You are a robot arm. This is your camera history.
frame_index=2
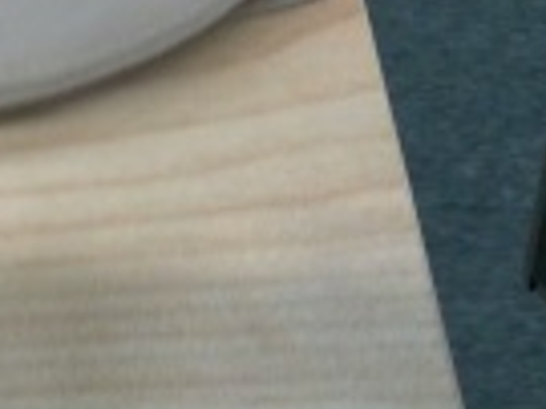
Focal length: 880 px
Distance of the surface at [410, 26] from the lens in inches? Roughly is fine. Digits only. 42
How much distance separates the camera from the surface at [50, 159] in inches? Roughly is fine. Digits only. 6
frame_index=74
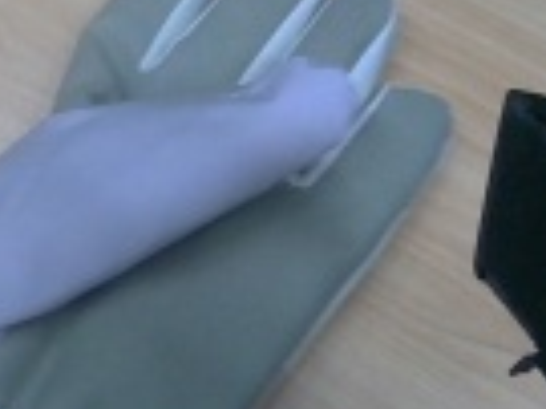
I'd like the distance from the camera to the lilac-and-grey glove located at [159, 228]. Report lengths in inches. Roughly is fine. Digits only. 9
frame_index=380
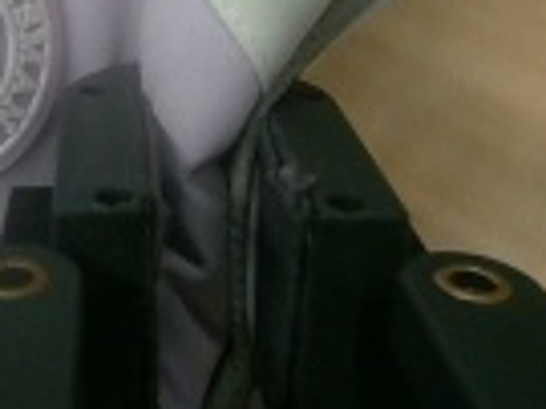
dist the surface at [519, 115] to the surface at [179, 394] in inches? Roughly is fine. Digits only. 5
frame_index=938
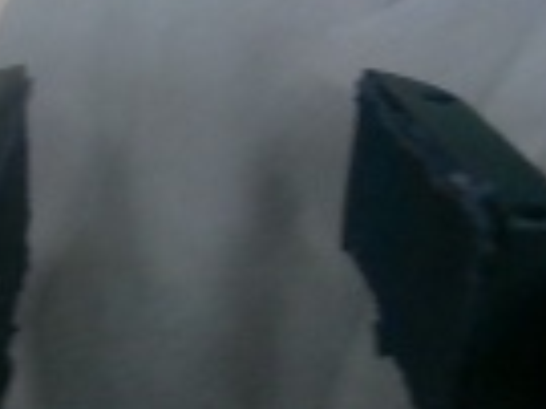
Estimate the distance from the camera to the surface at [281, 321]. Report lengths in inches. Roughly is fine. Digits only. 5
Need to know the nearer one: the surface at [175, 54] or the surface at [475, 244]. surface at [475, 244]
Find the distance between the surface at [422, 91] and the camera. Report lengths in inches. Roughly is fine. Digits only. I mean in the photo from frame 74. 11
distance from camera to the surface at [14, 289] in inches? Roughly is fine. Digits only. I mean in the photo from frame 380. 3
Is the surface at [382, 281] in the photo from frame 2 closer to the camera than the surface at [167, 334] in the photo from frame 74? Yes
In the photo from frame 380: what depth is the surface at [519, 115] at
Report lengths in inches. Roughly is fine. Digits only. 8
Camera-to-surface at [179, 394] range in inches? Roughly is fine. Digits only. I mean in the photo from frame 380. 4
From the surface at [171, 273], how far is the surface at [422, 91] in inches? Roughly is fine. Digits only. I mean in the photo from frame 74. 4
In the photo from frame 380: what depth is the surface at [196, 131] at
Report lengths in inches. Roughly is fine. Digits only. 4
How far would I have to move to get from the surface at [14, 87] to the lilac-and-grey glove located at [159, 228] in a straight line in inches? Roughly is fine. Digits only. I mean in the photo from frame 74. 4
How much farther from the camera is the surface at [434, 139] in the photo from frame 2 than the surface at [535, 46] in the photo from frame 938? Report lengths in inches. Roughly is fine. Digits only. 32
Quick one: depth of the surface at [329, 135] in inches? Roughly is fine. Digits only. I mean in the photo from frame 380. 4
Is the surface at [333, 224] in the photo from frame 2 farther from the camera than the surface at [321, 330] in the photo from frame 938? Yes
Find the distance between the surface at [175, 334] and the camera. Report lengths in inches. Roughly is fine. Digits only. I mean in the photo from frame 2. 5
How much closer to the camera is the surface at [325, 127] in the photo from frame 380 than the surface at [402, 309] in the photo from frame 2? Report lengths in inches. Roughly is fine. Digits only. 2
